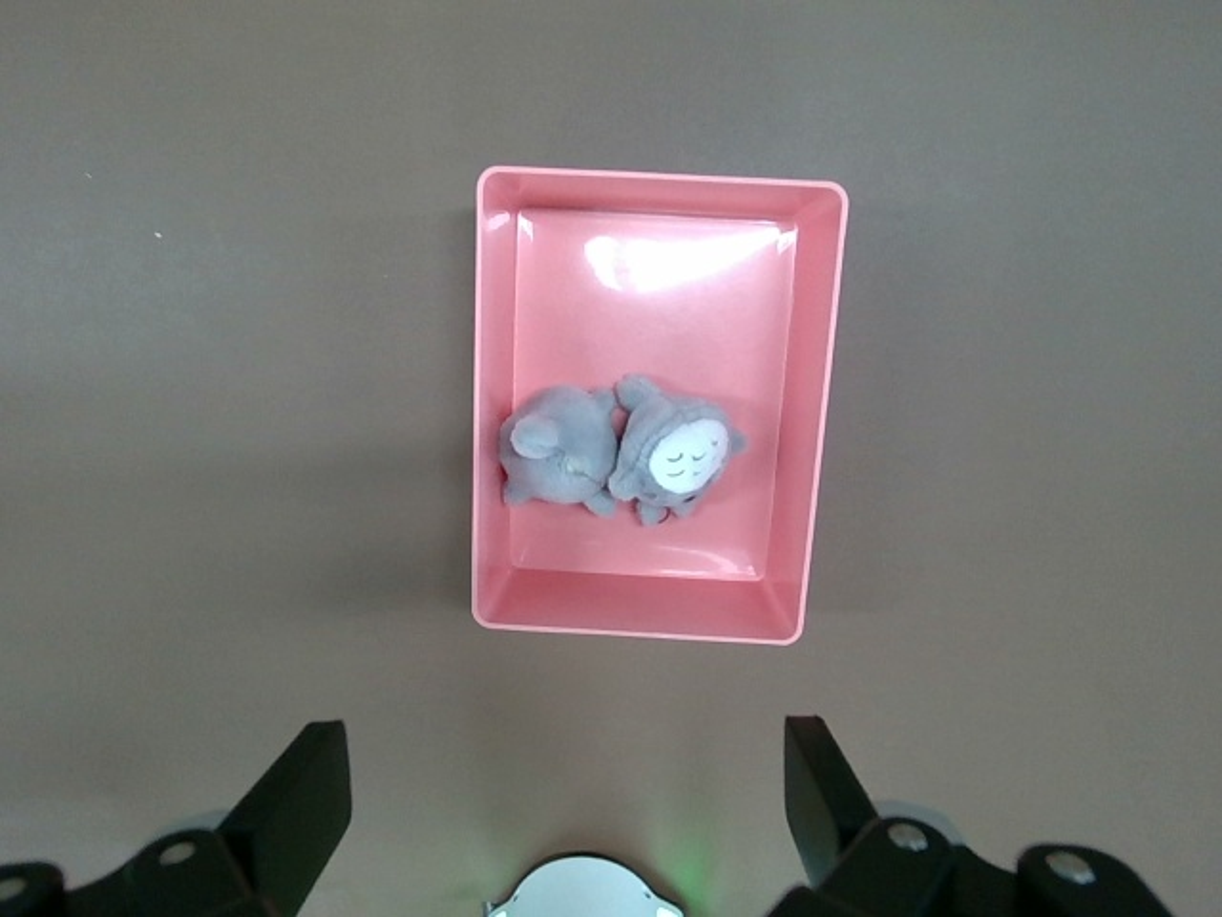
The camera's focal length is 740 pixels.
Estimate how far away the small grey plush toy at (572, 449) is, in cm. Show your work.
Physical size ≈ 8.7 cm
Edges: (498, 447), (615, 451)
Size in the image = sqrt((615 - 498)^2 + (451 - 447)^2) = 117 px
Distance from the camera = focal length * physical size / size in the image = 740 * 8.7 / 117 = 55.0 cm
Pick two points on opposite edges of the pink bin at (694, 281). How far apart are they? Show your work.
Physical size ≈ 32.6 cm
Edges: (641, 635), (663, 175)
Size in the image = sqrt((663 - 641)^2 + (635 - 175)^2) = 461 px
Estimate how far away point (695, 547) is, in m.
0.631
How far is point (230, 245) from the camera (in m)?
0.586
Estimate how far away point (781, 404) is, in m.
0.601
